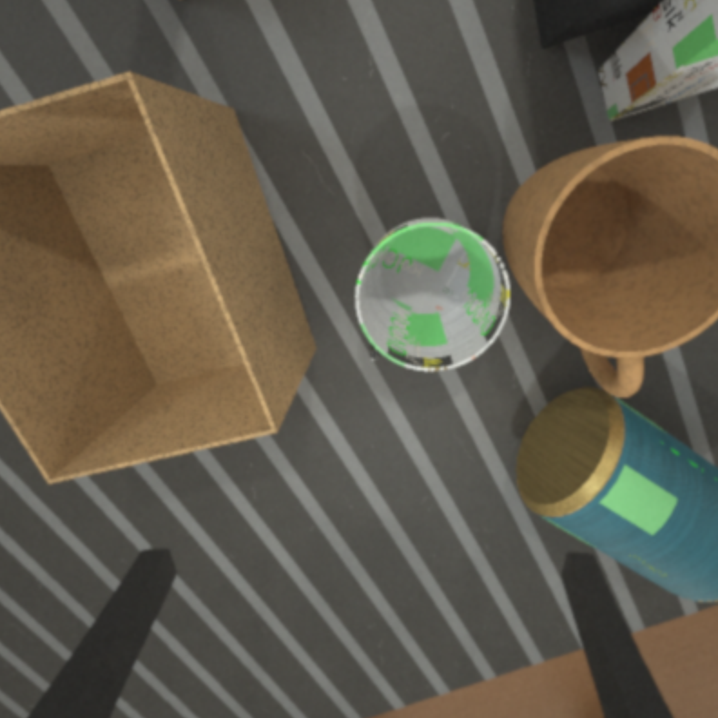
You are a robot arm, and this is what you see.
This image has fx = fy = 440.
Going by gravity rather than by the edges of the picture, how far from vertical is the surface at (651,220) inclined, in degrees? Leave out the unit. 7
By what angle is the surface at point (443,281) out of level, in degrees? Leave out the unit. 0
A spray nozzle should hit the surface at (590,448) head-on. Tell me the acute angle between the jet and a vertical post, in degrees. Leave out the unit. 90
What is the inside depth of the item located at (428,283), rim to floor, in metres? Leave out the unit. 0.05
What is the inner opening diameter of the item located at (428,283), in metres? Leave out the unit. 0.06
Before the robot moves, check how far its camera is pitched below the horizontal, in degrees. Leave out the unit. 65
